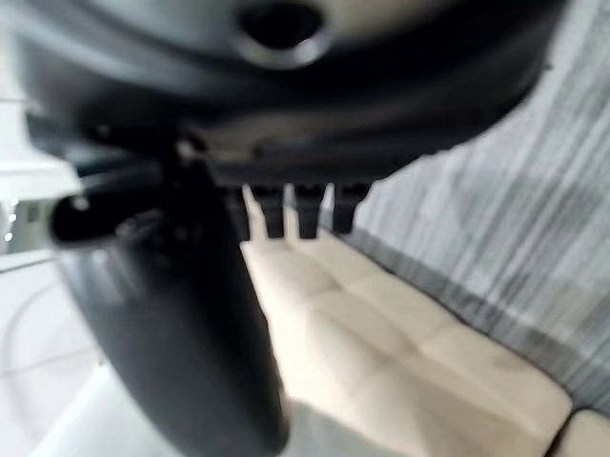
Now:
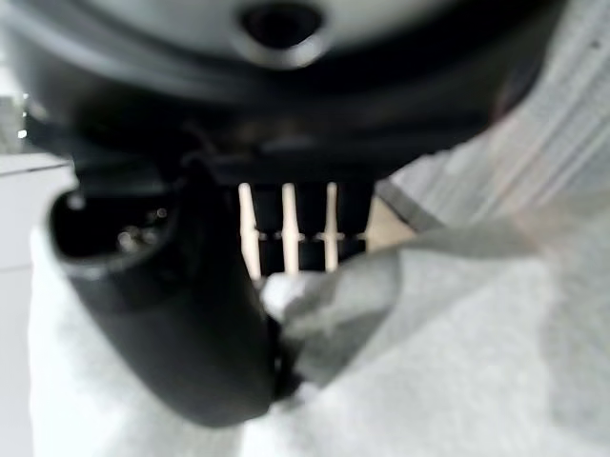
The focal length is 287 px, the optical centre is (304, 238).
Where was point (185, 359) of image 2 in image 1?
on the gripper
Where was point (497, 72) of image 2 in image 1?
on the gripper
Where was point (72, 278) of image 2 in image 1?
on the gripper
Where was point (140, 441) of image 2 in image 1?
out of view
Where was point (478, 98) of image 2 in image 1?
on the gripper
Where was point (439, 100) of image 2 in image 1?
on the gripper
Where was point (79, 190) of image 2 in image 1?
on the gripper
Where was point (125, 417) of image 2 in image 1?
out of view
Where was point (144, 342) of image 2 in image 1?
on the gripper
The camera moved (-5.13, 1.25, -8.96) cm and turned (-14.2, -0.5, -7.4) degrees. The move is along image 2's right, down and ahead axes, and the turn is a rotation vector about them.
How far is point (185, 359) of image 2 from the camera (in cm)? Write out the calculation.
Match in image 1: it moves with the camera, so can't triangulate
Estimated depth: about 7.1 cm
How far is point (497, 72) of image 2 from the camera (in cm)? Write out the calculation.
Match in image 1: it moves with the camera, so can't triangulate
Estimated depth: about 5.1 cm
